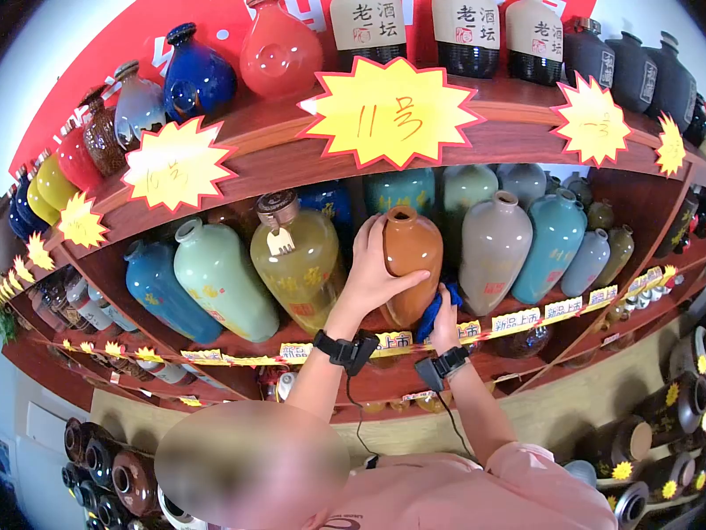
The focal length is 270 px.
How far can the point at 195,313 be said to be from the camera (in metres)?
0.52

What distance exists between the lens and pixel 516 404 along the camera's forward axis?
1.25 m

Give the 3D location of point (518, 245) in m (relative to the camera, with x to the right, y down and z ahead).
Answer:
(0.269, -0.034, 0.382)

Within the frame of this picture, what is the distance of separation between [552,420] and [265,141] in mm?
1940

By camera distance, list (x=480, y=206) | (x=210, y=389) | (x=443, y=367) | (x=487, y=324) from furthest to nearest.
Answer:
(x=210, y=389) > (x=487, y=324) > (x=443, y=367) > (x=480, y=206)

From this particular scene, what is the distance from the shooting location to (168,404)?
151.0 cm

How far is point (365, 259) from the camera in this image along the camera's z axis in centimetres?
37.0

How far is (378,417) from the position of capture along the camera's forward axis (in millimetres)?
1280

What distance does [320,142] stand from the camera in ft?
0.72

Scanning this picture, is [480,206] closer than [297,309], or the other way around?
[480,206]

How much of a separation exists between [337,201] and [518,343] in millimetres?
760

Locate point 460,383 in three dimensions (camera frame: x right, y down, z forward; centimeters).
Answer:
(18.1, 20.0, 40.3)

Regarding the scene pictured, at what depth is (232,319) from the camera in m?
0.50

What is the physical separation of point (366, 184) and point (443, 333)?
0.31 metres

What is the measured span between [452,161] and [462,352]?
0.33 meters

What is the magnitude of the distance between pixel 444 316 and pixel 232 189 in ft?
1.28

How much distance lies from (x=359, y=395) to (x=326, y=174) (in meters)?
1.03

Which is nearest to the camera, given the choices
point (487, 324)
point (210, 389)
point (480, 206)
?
point (480, 206)

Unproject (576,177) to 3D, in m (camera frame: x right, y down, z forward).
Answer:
(0.621, -0.249, 0.538)

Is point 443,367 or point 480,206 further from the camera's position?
point 443,367

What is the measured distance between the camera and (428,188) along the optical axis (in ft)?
1.57

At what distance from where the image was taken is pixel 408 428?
1.21 m
